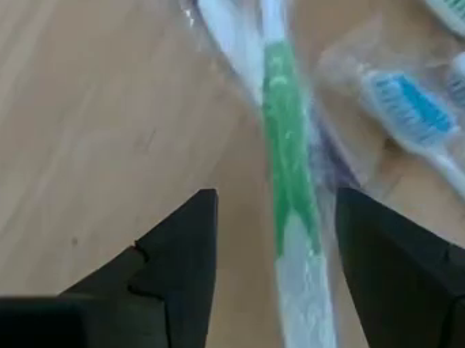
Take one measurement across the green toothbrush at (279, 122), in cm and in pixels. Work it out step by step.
True size ~ 1.4 cm
Opposite edges: (264, 124), (307, 119)
Size in the image = sqrt((307 - 264)**2 + (124 - 119)**2) = 43 px
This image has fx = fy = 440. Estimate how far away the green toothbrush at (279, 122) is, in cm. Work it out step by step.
Depth = focal length * true size / size in the image = 440 * 1.4 / 43 = 14.3 cm
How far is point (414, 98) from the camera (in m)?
0.132
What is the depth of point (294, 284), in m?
0.131
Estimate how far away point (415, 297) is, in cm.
6.9
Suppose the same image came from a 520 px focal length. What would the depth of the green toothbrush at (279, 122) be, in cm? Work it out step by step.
Depth = focal length * true size / size in the image = 520 * 1.4 / 43 = 16.9 cm
